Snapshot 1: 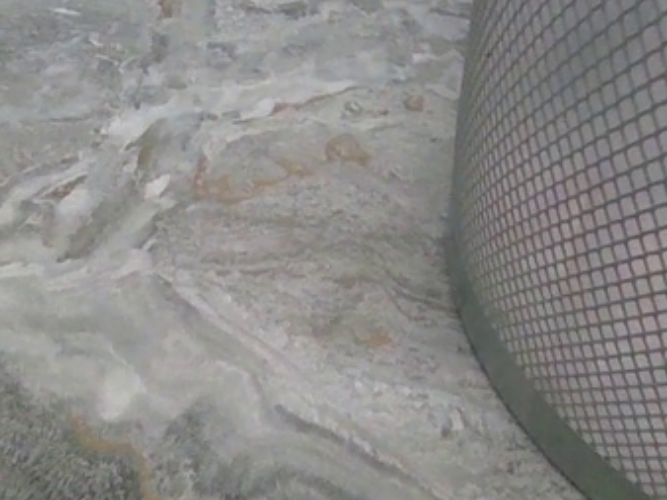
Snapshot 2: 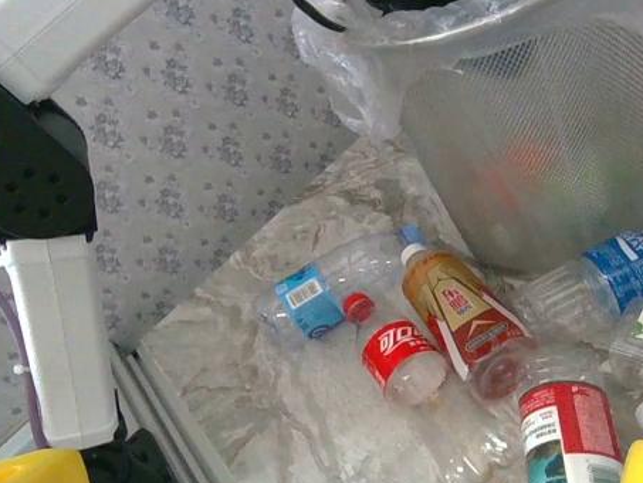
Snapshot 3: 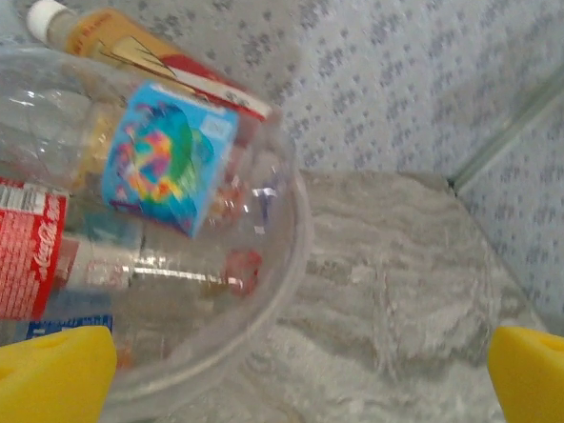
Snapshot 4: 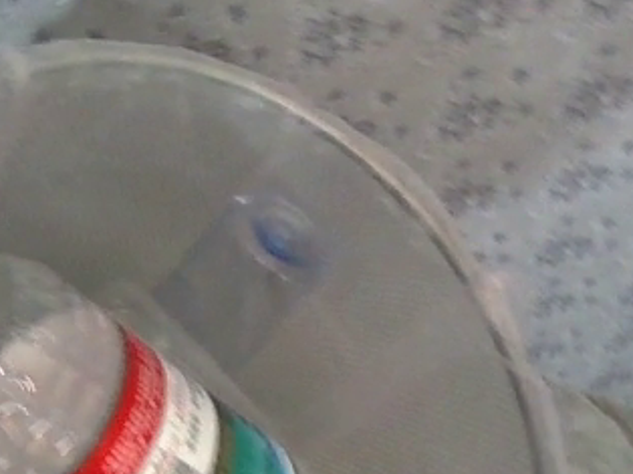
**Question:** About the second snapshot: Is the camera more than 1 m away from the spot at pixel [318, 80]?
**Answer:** Nope.

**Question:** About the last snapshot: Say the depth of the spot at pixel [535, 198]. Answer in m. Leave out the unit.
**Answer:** 0.606

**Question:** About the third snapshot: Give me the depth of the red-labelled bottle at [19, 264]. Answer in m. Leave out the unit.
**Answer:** 0.160

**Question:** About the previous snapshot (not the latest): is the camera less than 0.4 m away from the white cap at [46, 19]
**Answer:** Yep.

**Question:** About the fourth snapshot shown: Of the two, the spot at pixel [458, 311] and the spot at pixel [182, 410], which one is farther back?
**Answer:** spot at pixel [458, 311]

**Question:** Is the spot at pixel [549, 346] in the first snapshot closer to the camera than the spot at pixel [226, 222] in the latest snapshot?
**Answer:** Yep.

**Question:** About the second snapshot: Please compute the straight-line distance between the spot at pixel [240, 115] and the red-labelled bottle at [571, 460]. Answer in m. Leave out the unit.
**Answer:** 0.640

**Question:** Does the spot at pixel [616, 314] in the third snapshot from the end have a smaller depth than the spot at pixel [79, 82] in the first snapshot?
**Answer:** Nope.

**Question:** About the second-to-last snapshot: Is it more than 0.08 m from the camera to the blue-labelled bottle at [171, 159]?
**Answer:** Yep.

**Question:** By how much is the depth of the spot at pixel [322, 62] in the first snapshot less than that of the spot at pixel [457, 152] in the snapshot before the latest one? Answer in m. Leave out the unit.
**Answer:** 0.560

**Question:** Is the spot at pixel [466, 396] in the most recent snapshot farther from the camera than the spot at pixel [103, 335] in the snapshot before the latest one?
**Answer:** Yep.

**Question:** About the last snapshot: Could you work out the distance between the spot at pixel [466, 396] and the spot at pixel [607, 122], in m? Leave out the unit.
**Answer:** 0.290

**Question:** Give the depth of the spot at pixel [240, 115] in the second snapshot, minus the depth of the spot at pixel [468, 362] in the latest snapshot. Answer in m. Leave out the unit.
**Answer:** 0.480

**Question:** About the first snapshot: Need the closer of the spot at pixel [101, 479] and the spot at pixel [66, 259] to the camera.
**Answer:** spot at pixel [101, 479]

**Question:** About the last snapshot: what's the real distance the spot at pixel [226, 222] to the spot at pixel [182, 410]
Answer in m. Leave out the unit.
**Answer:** 0.144

